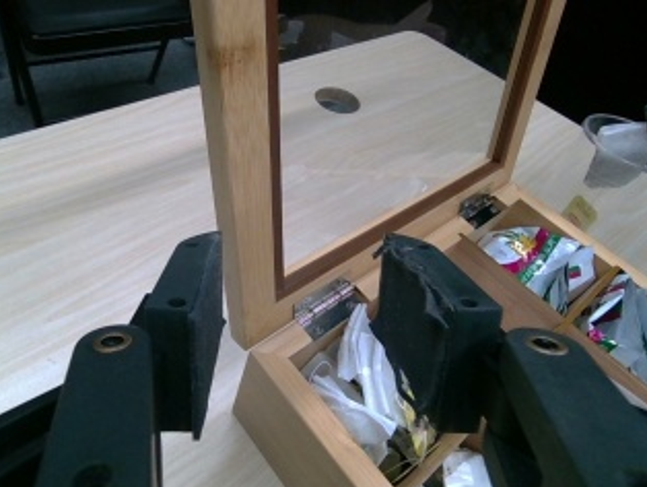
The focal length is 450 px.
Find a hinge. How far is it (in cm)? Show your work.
Location: (324, 308)
Opposite edges: (318, 292), (338, 323)
Apparent size = √((338 − 318)² + (323 − 292)²) = 37 px
True size ≈ 1.7 cm
Distance from the camera = focal length × true size ÷ apparent size = 450 × 1.7 ÷ 37 = 20.7 cm
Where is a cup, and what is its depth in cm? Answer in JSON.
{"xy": [633, 153], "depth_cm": 32.5}
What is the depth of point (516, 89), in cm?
26.0
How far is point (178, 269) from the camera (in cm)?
8.8
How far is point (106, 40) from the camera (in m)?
0.96
